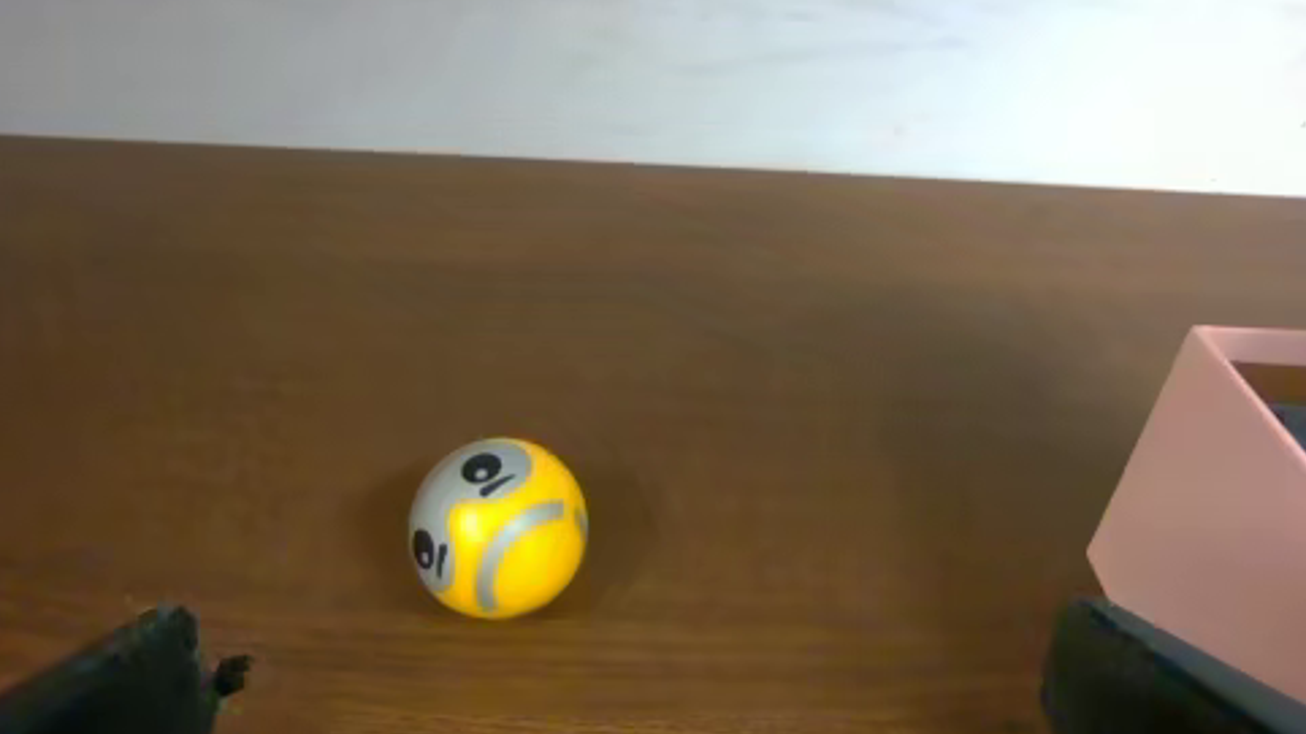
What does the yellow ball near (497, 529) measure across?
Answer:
Approximately 5.7 cm.
